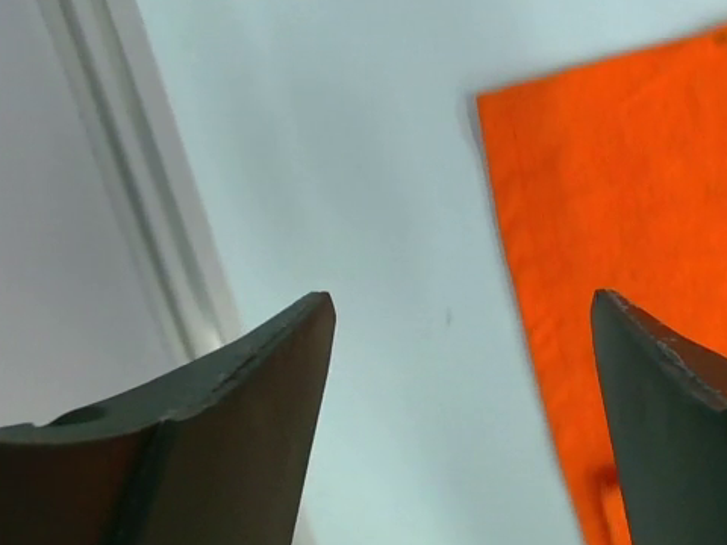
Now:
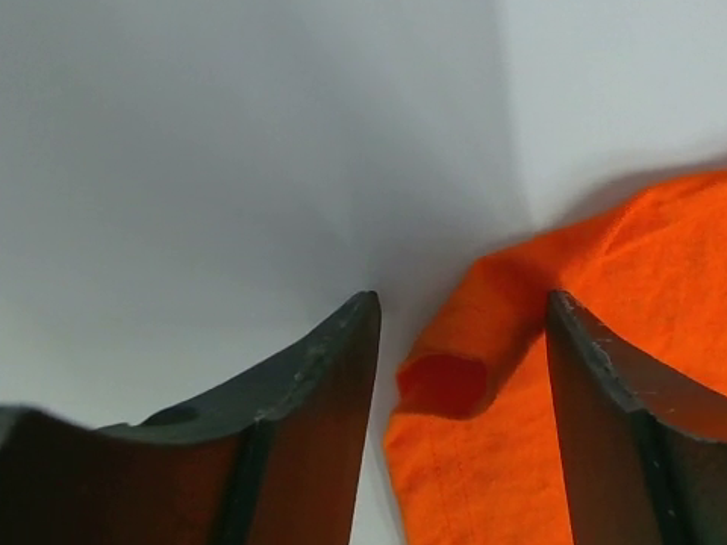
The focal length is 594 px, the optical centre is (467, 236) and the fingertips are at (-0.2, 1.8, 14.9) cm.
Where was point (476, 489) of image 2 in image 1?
[565, 279]
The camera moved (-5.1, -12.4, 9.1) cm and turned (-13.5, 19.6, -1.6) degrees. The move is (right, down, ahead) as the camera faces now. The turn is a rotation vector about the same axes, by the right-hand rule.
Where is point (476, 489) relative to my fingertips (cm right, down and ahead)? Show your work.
Match in image 1: (565, 279)
Lens distortion: small
Corrected for the turn = (565, 279) rotated by (13.5, -19.6, 1.6) degrees = (360, 136)
Parallax in y = 136 − 489 = -353 px
Pixels from centre = 136 − 236 = -100 px
Depth = (focal length × move down − pixels from centre × move ahead) ÷ parallax = (594 × (-12.4) − (-100) × 9.1) ÷ (-353) = (-7365.6 − (-910)) ÷ (-353) = -6455.6 ÷ (-353) = 18.3 cm
Right of the camera = (x − centre x) × depth ÷ focal length = (476 − 467) × 18.3 ÷ 594 = 0.3 cm
Down from the camera = (y − centre y) × depth ÷ focal length = (489 − 236) × 18.3 ÷ 594 = 7.8 cm
From the fingertips = (right, down, depth) − fingertips = (0.3, 7.8, 18.3) − (-0.2, 1.8, 14.9) = (0.5, 6.0, 3.4) cm
Between the fingers? no
